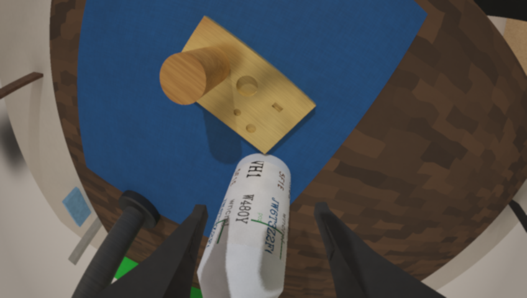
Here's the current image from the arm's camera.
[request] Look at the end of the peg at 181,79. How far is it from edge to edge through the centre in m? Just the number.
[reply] 0.04
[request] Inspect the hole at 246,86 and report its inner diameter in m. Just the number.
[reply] 0.02
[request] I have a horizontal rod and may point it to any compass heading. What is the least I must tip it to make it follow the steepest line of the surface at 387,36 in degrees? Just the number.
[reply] 0
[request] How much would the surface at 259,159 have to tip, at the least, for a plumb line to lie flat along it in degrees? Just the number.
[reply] 1
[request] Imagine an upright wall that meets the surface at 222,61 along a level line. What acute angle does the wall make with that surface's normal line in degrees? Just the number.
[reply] 90
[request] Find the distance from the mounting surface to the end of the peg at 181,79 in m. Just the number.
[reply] 0.06
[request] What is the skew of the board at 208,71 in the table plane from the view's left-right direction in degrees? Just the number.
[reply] 39
